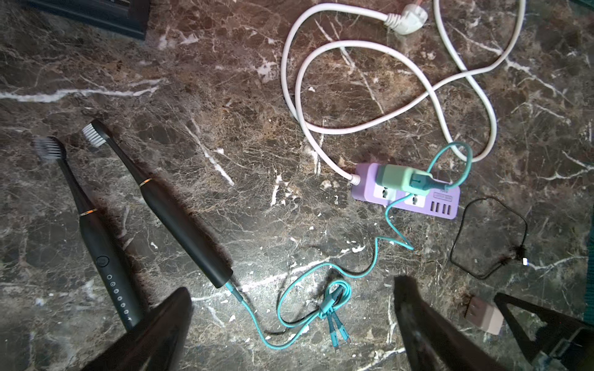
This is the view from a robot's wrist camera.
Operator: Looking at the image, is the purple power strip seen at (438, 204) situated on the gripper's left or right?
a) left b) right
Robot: b
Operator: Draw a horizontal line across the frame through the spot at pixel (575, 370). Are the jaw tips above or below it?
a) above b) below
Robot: a
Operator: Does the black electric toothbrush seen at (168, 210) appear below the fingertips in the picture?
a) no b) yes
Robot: a
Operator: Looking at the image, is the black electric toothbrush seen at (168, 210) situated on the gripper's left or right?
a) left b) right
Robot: a
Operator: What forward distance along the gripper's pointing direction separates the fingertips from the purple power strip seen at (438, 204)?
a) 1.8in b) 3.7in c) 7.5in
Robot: c
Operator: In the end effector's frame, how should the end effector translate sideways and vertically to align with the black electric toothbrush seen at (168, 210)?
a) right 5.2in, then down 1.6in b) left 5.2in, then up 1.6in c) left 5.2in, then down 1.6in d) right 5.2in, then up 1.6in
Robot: c
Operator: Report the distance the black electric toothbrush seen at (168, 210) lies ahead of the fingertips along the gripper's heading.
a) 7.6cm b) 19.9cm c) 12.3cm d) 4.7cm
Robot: c
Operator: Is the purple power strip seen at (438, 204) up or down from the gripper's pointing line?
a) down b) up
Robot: a
